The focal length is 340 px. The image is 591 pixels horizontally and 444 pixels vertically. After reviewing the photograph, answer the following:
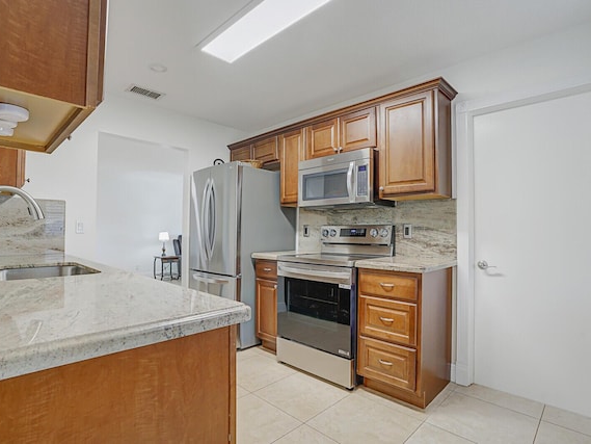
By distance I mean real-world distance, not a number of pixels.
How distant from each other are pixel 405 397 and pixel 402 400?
0.12 ft

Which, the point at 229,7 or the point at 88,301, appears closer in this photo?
the point at 88,301

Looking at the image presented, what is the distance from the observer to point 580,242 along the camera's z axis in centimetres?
210

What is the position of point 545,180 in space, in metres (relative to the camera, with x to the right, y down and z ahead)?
(1.68, -0.28, 2.24)

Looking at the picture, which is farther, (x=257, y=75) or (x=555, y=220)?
(x=257, y=75)

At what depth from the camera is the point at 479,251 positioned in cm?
252

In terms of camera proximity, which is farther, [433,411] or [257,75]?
[257,75]

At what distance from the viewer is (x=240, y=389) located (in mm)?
2402

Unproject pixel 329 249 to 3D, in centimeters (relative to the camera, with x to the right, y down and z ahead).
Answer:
(34, 27, 331)

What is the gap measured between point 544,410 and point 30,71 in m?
2.96

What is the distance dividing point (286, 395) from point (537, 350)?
5.65 feet

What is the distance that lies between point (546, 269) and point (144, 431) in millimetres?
2509

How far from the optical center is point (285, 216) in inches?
141

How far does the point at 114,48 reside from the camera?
243 cm

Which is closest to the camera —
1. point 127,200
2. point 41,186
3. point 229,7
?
point 229,7

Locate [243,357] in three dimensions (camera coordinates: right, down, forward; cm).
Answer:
(-46, 121, 303)

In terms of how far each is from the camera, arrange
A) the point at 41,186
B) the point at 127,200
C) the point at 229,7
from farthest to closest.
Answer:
1. the point at 127,200
2. the point at 41,186
3. the point at 229,7

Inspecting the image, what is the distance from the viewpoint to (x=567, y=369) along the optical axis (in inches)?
83.5

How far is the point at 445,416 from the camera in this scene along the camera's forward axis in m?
2.04

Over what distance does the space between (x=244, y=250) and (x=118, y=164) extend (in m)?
5.42

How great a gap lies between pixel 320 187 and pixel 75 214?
7.28 feet

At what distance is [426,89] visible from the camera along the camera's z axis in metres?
2.39

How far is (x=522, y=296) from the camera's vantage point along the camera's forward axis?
231cm
